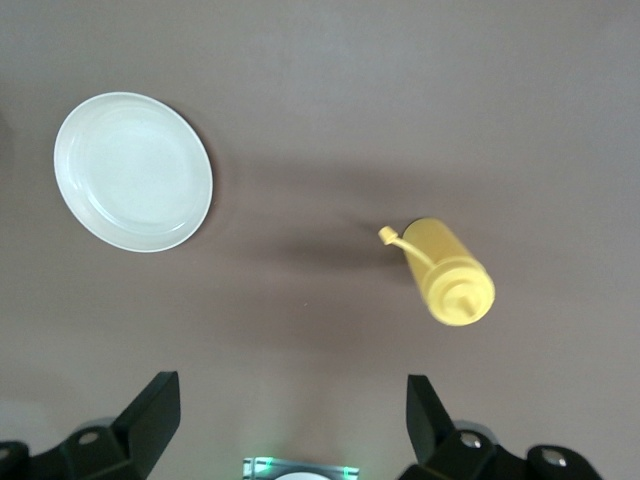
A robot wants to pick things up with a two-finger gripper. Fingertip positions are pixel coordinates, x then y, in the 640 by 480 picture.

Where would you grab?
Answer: [[413, 306], [487, 252]]

